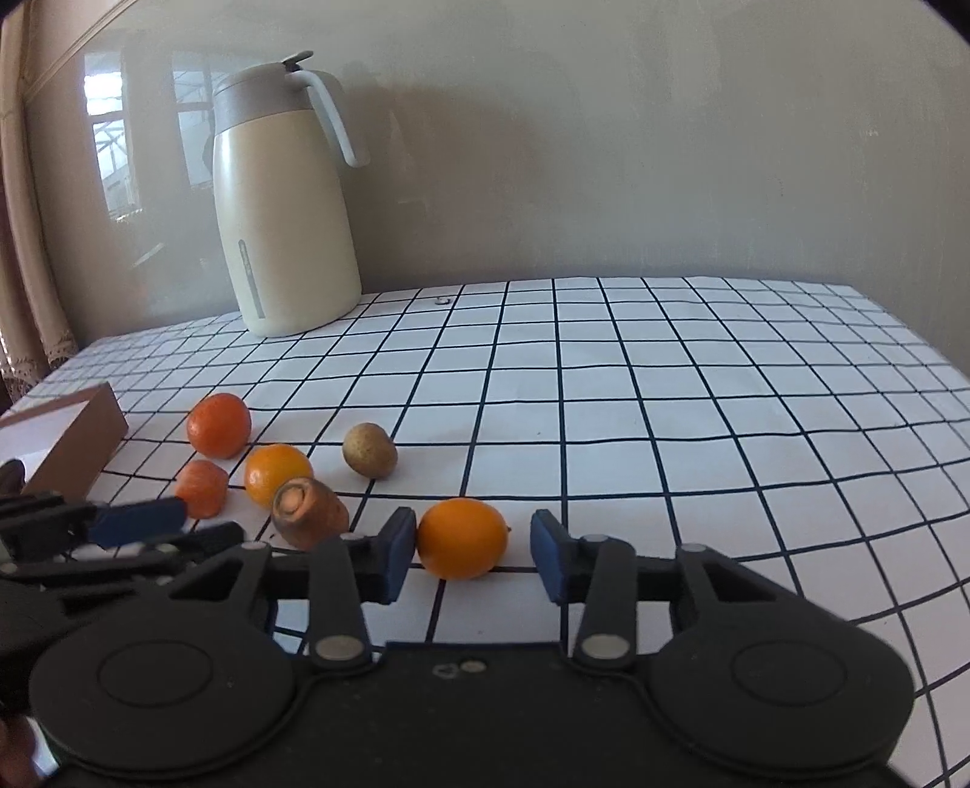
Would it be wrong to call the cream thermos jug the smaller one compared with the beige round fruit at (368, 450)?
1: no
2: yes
2
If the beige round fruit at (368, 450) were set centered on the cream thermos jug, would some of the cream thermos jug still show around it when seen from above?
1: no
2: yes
2
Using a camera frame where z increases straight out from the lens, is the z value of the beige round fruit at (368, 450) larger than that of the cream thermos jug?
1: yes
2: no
2
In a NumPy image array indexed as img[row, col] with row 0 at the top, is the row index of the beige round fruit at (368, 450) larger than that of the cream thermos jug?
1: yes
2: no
1
